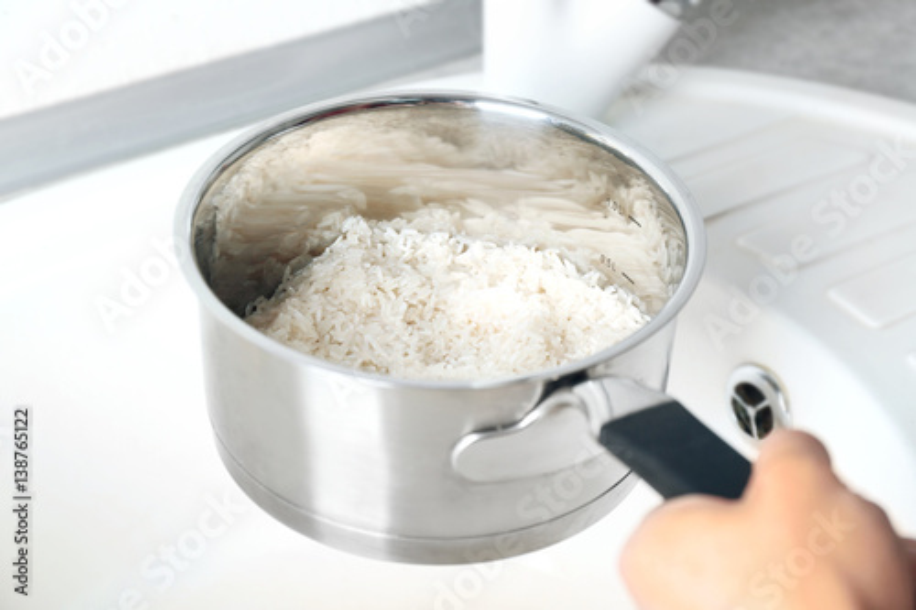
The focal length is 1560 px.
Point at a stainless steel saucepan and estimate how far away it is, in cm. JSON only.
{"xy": [435, 427], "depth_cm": 44.3}
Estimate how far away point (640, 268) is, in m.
0.569
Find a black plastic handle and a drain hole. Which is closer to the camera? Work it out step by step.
Black plastic handle: pixel (676, 453), depth ~ 40.8 cm
Drain hole: pixel (757, 402), depth ~ 60.5 cm
Comparison: 40.8 < 60.5
Closer: black plastic handle
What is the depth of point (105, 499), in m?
0.601
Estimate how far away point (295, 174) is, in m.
0.566
